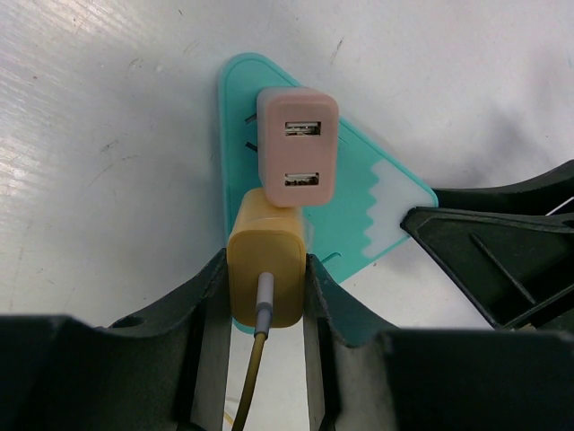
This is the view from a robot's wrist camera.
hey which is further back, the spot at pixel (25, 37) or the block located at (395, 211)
the block located at (395, 211)

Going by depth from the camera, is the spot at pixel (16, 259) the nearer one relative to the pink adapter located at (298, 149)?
no

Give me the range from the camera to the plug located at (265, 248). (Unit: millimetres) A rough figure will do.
around 122 mm

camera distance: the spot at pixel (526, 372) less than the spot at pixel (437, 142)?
yes

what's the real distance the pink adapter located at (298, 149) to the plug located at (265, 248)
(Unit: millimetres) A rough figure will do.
around 37 mm

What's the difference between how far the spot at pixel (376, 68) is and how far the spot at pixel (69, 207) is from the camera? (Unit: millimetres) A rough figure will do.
around 50 mm

